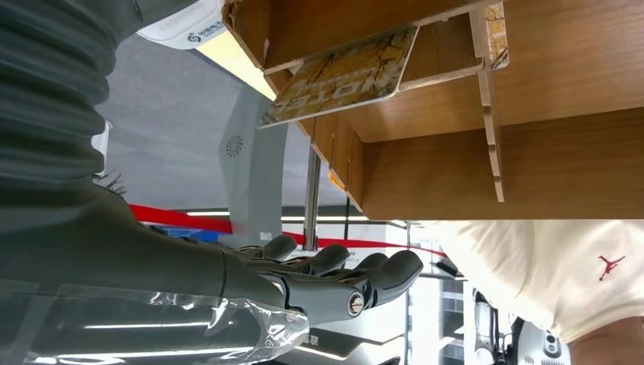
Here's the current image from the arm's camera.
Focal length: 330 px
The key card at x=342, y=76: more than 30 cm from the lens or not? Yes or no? No.
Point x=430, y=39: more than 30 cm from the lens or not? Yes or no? No.
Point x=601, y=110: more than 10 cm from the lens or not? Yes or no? Yes.
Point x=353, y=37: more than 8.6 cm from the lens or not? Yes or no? Yes.
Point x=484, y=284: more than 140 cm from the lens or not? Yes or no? No.
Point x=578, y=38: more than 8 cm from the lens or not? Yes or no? Yes.
